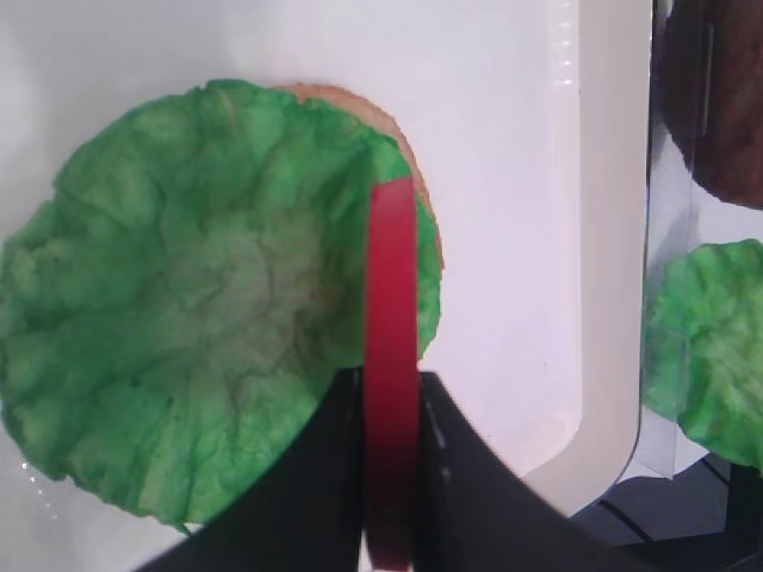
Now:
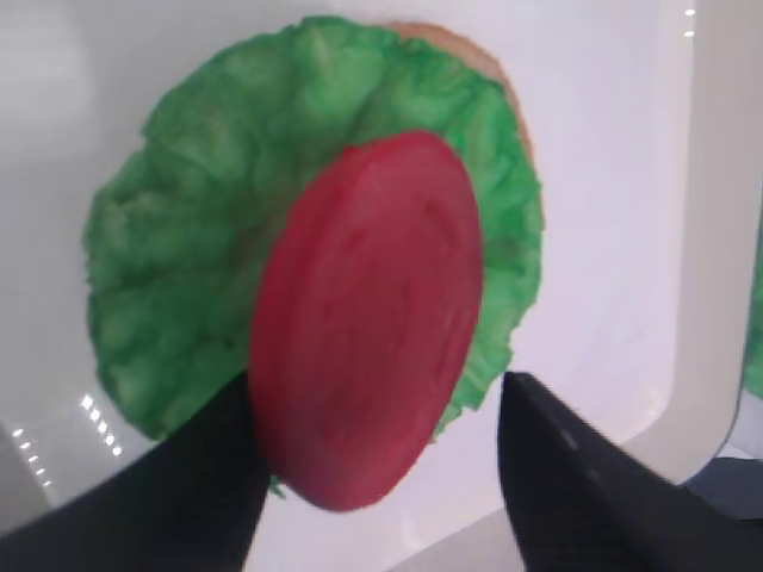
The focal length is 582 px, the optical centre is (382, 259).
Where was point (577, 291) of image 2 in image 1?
[481, 325]
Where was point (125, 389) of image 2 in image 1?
[30, 430]
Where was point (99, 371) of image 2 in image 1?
[4, 412]
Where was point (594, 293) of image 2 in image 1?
[496, 326]
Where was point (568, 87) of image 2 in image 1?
[461, 141]
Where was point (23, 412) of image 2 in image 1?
out of view
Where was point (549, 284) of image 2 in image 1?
[454, 318]
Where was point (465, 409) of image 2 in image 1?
hidden
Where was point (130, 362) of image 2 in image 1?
[36, 404]
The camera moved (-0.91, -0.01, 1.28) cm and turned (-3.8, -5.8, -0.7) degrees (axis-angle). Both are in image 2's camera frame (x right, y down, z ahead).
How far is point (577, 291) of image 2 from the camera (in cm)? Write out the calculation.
Match in image 1: (481, 325)
Lens distortion: small
With the camera's turn undone = (481, 325) rotated by (3.8, 5.8, 0.7) degrees = (542, 289)
Shift in x = 542 - 577 = -35 px
Pixels from centre = 542 - 382 = 160 px
Depth = (focal length * move right - pixels from centre * move ahead) / shift = (582 * (-0.91) - 160 * 1.28) / (-35) = (-529.62 - 204.8) / (-35) = -734.42 / (-35) = 21.0 cm
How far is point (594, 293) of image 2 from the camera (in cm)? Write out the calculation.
Match in image 1: (496, 326)
Lens distortion: small
With the camera's turn undone = (496, 326) rotated by (3.8, 5.8, 0.7) degrees = (557, 290)
Shift in x = 557 - 594 = -37 px
Pixels from centre = 557 - 382 = 175 px
Depth = (focal length * move right - pixels from centre * move ahead) / shift = (582 * (-0.91) - 175 * 1.28) / (-37) = (-529.62 - 224) / (-37) = -753.62 / (-37) = 20.4 cm
